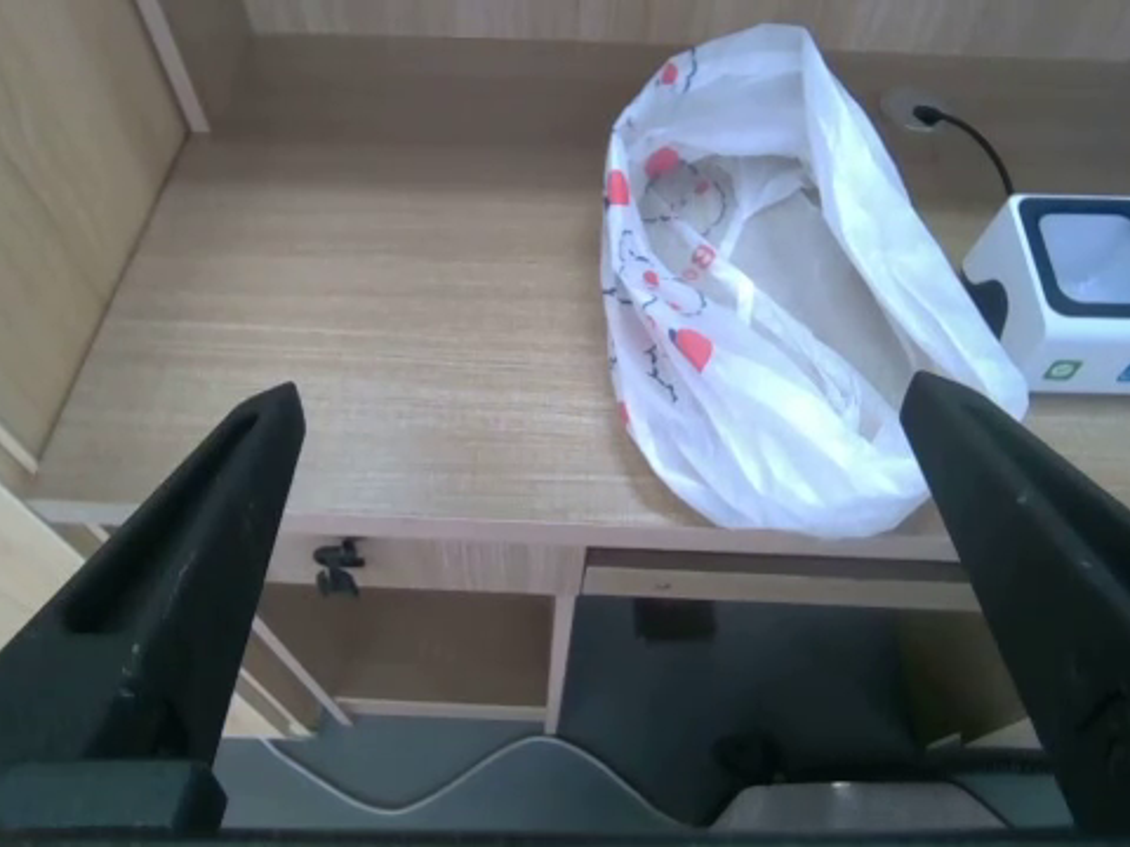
(1) Is the bag seen at (763,354) more than 10 cm wide, edge to edge? Yes or no?
Solution: yes
(2) How far is the bag seen at (763,354) from where the picture was taken, in cm?
Solution: 38.2
